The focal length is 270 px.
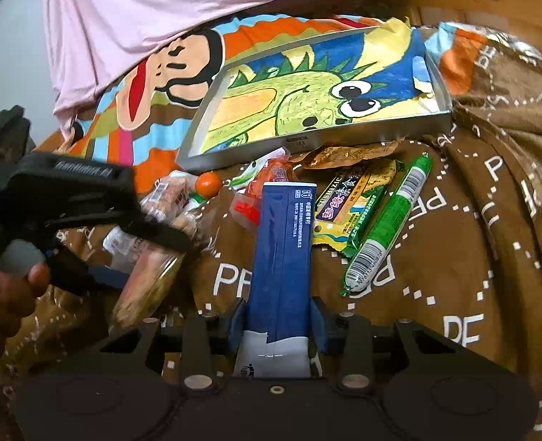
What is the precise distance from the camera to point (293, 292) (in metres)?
0.135

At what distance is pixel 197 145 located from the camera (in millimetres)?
396

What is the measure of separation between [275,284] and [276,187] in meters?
0.066

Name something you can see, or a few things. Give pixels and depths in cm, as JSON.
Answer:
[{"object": "sausage", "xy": [389, 225], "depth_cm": 16.7}, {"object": "tray", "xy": [364, 127], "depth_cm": 24.3}, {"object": "tangerine", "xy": [209, 184], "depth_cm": 31.4}, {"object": "blanket", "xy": [472, 243], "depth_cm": 13.0}, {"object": "carton", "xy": [310, 100], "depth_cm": 34.6}]

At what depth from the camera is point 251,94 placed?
0.423 meters

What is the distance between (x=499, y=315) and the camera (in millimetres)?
97

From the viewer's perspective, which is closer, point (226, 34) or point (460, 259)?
point (460, 259)

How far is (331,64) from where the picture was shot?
0.375 meters

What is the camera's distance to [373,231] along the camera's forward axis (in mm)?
170

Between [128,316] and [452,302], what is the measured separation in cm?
20.4

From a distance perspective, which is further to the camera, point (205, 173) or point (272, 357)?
point (205, 173)

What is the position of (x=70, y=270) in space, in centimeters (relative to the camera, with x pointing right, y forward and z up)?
(-15.9, 16.5, -3.6)

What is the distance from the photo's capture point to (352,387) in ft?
0.165

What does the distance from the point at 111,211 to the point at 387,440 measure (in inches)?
6.31

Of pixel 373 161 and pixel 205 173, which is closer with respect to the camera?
pixel 373 161

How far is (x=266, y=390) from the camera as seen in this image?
5.1cm

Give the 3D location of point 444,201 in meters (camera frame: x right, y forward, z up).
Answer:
(0.126, 0.167, 0.016)

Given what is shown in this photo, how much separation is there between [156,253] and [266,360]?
0.110 m
